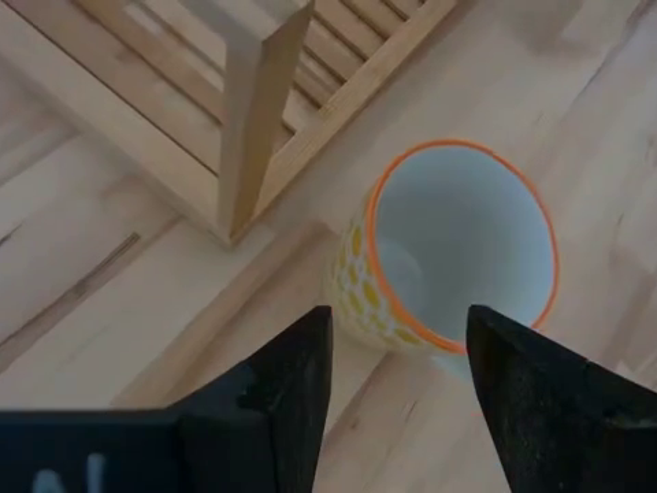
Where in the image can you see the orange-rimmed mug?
[449,254]

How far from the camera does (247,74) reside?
10.5cm

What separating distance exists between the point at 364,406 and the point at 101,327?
0.14 meters

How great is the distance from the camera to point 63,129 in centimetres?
24.8

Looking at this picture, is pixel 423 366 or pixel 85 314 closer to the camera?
pixel 85 314

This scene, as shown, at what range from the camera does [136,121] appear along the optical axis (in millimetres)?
244

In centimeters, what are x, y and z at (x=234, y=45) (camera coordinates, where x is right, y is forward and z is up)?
(-2.0, 9.9, 4.4)

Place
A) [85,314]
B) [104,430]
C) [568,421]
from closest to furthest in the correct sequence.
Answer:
[104,430] < [568,421] < [85,314]

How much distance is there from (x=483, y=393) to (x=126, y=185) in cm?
22.0

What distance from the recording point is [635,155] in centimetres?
35.5

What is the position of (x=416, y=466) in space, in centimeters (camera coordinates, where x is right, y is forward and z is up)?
(5.0, 24.5, -12.4)

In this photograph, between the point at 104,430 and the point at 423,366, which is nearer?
the point at 104,430

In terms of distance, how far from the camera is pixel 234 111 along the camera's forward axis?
121mm

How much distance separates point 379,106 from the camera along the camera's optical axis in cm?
30.2

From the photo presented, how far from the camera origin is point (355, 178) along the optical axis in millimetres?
283

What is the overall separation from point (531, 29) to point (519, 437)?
15.14 inches

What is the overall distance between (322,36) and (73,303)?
8.75 inches

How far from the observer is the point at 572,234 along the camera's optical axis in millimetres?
315
